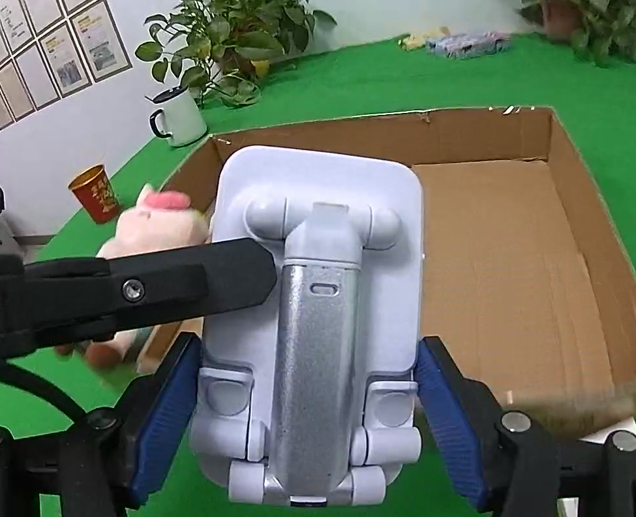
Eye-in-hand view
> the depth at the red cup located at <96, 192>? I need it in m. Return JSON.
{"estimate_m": 0.571}
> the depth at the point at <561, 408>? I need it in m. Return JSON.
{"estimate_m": 0.159}
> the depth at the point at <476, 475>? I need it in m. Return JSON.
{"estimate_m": 0.066}
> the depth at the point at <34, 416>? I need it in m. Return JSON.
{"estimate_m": 0.320}
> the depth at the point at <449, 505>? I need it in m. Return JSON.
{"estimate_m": 0.199}
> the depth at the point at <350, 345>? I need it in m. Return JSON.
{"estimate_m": 0.104}
